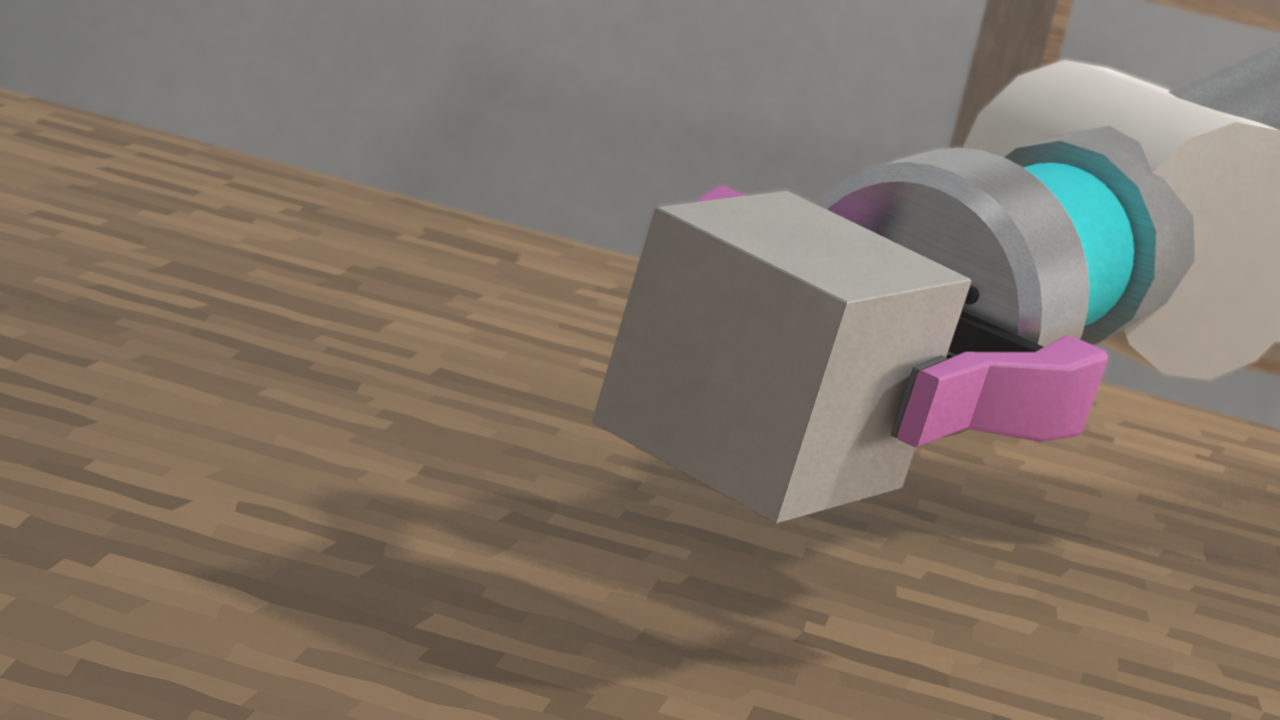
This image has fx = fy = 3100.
what is distance of point 551,181 to the camera
(A) 886.4 cm
(B) 437.0 cm
(B) 437.0 cm
what is distance of point 885,474 to the camera
(A) 35.6 cm
(B) 16.5 cm
(C) 76.8 cm
(C) 76.8 cm
what is distance of the block @ 775,351 to the camera
(A) 148.5 cm
(B) 72.8 cm
(B) 72.8 cm
what is distance of point 618,390 to the camera
(A) 75.6 cm
(B) 164.2 cm
(C) 34.8 cm
(D) 16.0 cm
(A) 75.6 cm
what is distance of point 1270,147 to the camera
(A) 152.9 cm
(B) 94.5 cm
(B) 94.5 cm
